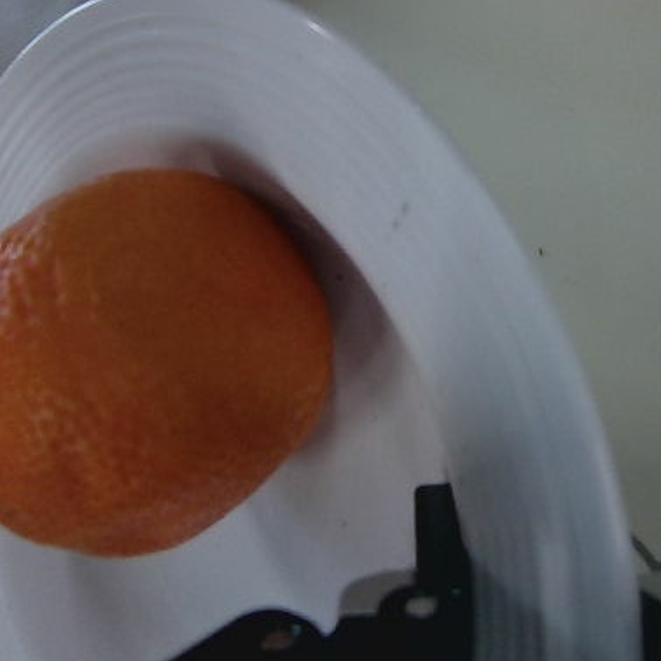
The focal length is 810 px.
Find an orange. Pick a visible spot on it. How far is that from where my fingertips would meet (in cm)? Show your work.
Where the fingertips would meet: pixel (470, 543), depth ≈ 16.0 cm
Orange: pixel (135, 341), depth ≈ 14.2 cm
Ahead = object depth - fingertip depth = 14.2 - 16.0 = -1.8 cm
Right of the fingertips ≈ -6.0 cm
Down from the fingertips ≈ -4.2 cm
Total distance = √(ahead² + right² + down²) = √((-1.8)² + (-6.0)² + (-4.2)²) = 7.5 cm
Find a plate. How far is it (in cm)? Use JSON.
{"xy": [462, 389], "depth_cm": 11.7}
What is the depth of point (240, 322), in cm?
15.2
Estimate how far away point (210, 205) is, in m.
0.16
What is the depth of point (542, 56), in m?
0.18
